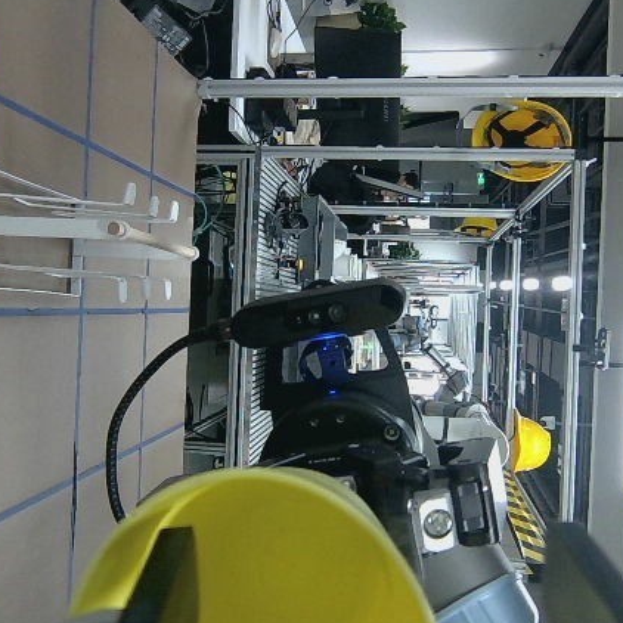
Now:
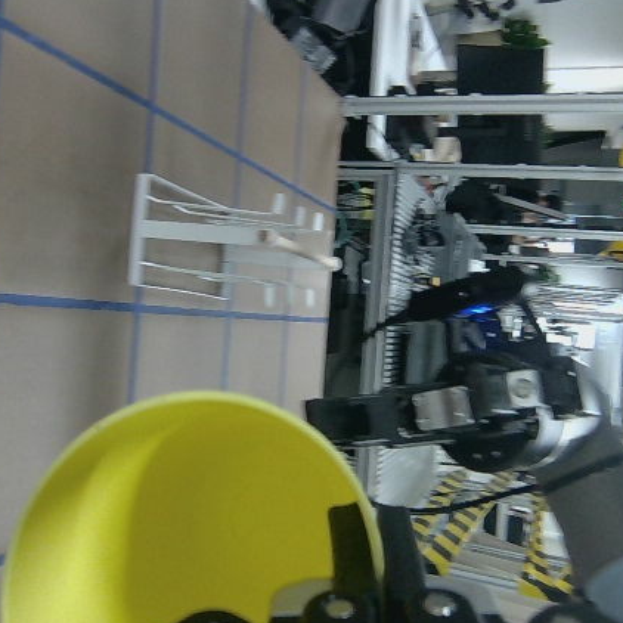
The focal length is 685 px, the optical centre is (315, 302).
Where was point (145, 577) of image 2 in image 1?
out of view
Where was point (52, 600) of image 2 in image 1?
out of view
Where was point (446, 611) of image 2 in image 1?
on the gripper
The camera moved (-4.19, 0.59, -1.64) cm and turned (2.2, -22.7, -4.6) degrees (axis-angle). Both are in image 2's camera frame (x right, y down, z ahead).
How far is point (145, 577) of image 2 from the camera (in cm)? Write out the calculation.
In image 1: out of view, so can't triangulate
Depth by eye ≈ 18.7 cm
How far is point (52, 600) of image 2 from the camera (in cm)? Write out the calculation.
In image 1: out of view, so can't triangulate
Depth by eye ≈ 16.3 cm
